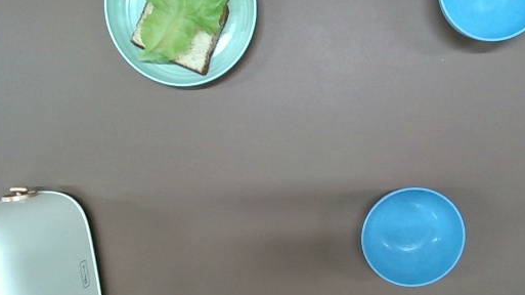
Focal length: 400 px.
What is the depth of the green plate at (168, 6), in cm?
52.4
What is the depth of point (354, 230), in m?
0.57
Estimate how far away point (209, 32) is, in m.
0.51
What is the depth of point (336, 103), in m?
0.54
